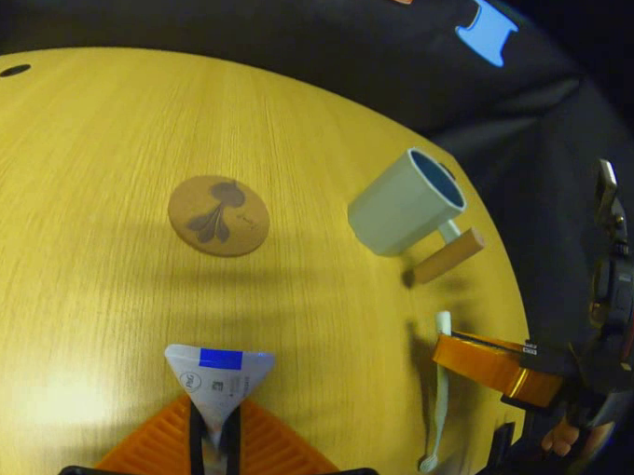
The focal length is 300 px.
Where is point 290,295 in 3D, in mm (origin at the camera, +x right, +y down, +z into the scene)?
(-19, 48, 215)

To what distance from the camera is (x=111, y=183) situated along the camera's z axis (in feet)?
0.61

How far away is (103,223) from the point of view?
16.5 centimetres

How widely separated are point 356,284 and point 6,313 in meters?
0.27

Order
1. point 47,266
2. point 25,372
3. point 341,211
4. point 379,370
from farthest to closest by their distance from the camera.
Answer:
point 341,211, point 379,370, point 47,266, point 25,372

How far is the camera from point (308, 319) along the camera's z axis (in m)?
0.21

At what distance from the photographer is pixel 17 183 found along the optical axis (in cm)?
13.9

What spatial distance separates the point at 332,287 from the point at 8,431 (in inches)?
10.24

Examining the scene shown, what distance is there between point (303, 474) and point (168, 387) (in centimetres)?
10.6

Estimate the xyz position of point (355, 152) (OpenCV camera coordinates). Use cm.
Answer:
(6.1, -13.6, 41.0)

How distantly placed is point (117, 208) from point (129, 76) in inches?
10.19

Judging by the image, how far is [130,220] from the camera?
0.18m

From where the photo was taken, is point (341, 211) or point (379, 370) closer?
point (379, 370)

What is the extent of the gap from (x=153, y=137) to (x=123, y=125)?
37mm

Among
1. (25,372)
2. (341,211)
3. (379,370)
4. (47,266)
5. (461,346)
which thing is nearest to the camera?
(25,372)

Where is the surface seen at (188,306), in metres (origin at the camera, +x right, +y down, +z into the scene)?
(-0.079, 0.049, 0.168)

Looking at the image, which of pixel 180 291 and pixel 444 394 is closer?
pixel 180 291

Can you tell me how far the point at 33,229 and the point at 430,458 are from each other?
0.40 m

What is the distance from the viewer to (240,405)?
11.4 cm

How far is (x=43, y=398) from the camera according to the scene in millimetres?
85

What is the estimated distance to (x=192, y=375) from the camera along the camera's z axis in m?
0.10

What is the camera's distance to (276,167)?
29.5 cm

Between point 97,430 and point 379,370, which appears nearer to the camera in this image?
point 97,430
